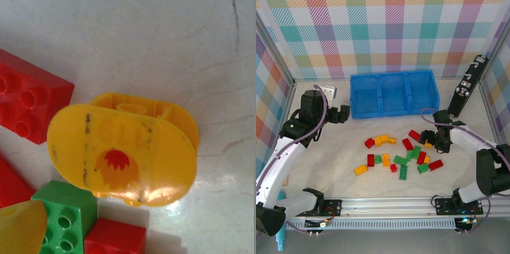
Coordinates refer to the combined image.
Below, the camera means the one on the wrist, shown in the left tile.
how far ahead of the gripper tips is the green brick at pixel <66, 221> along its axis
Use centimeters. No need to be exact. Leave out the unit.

2

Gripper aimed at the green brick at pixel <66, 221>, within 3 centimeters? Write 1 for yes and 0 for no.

0

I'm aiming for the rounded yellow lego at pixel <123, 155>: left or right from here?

left

